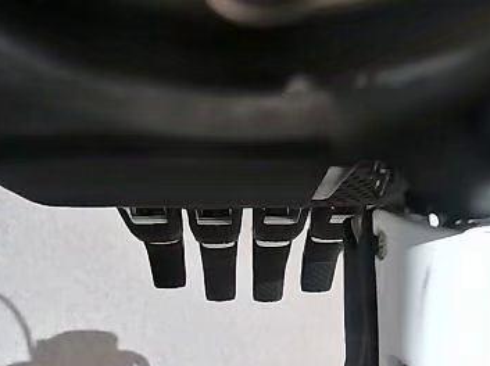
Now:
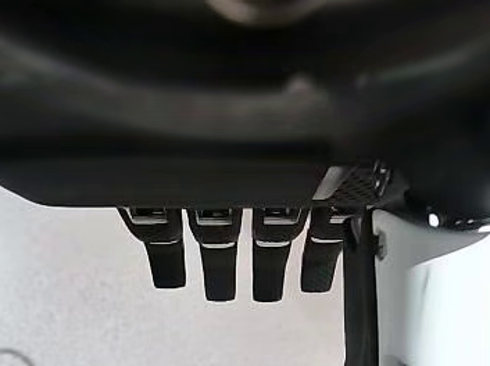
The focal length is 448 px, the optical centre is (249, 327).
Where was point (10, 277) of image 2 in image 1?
out of view
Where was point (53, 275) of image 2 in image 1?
out of view
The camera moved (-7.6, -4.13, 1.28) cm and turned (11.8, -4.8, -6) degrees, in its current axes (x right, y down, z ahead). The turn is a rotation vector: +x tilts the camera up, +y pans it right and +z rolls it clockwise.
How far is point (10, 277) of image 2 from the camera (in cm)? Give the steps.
Same point in image 1: out of view, so can't triangulate
Depth by eye ≈ 55.8 cm
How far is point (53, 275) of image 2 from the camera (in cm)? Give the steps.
Same point in image 1: out of view, so can't triangulate
Depth by eye ≈ 58.3 cm
